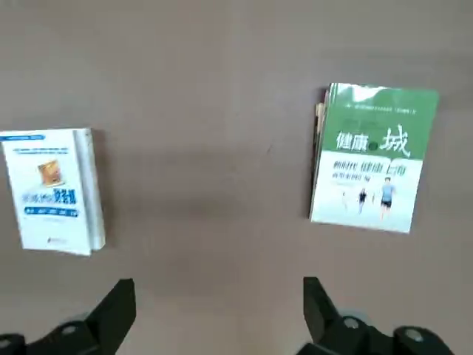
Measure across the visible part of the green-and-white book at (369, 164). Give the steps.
True span ≈ 24.4 cm
Edge pixels: (362, 228), (379, 85)
Span in the image = √((379 - 362)² + (228 - 85)²) = 144 px
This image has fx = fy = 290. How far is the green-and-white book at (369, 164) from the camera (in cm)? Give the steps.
Depth = focal length · true span / span in the image = 290 · 24.4 / 144 = 49.1 cm
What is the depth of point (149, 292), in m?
0.605
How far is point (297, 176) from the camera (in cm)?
53.7
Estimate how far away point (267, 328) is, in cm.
60.2
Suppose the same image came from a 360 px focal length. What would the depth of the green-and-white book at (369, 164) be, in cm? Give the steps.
Depth = focal length · true span / span in the image = 360 · 24.4 / 144 = 61.0 cm
